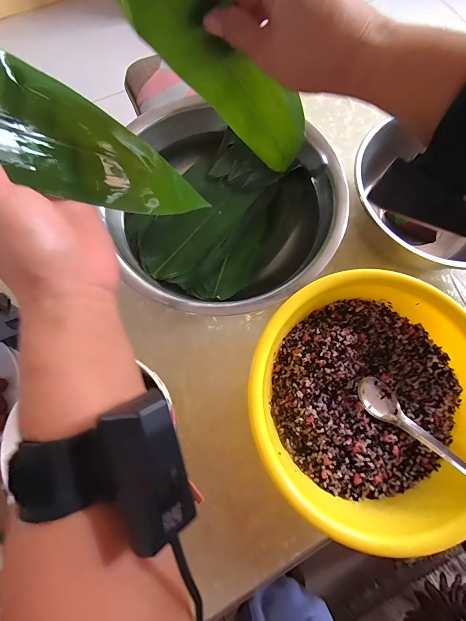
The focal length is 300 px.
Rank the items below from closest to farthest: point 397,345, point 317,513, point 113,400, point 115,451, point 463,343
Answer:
point 115,451, point 113,400, point 317,513, point 463,343, point 397,345

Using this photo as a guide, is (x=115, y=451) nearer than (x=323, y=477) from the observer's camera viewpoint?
Yes

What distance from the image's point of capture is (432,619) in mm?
554

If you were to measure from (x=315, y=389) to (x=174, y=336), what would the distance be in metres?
0.21

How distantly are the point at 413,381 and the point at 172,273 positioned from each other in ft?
1.14

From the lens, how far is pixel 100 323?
0.18 metres

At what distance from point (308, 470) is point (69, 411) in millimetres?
296

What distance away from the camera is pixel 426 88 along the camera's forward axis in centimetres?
15.0

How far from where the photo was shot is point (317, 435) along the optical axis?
1.189ft

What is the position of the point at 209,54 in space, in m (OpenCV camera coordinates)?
(-0.019, -0.209, 0.232)

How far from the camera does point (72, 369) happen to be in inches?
6.49

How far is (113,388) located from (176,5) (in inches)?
9.67

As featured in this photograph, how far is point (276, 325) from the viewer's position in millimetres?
345

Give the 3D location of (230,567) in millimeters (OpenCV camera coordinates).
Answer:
(-1, 299, 380)

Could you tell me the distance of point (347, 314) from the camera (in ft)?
1.28

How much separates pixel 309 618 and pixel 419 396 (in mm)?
280

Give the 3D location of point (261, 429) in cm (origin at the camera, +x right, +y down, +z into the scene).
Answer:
(3.0, 12.0, 31.9)

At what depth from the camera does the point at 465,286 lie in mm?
443

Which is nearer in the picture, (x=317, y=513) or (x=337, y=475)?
(x=317, y=513)

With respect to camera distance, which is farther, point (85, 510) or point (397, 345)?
point (397, 345)

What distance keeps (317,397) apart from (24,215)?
13.74 inches

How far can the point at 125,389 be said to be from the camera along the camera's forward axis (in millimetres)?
187

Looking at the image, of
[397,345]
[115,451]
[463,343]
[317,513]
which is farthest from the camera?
[397,345]
